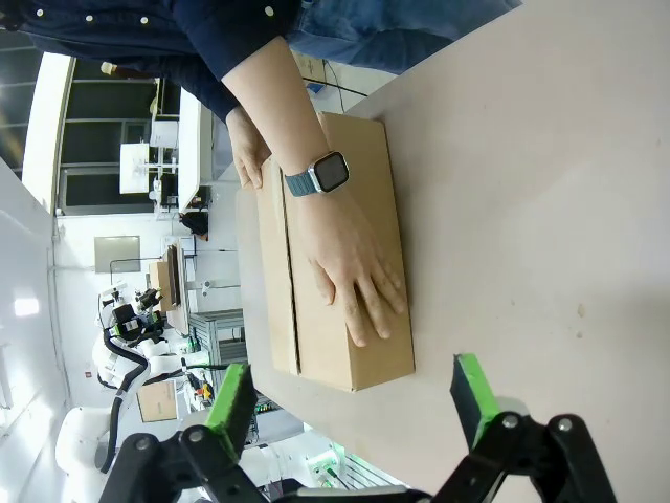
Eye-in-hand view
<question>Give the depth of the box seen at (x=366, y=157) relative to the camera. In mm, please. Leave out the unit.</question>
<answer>454</answer>
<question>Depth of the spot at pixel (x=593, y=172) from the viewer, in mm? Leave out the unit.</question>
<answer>253</answer>
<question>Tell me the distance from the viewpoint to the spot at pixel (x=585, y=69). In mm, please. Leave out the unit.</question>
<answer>238</answer>
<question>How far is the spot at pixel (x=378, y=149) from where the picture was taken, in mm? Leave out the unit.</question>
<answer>464</answer>
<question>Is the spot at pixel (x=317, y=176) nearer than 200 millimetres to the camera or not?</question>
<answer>No</answer>
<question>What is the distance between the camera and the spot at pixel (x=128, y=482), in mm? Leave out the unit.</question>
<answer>76</answer>
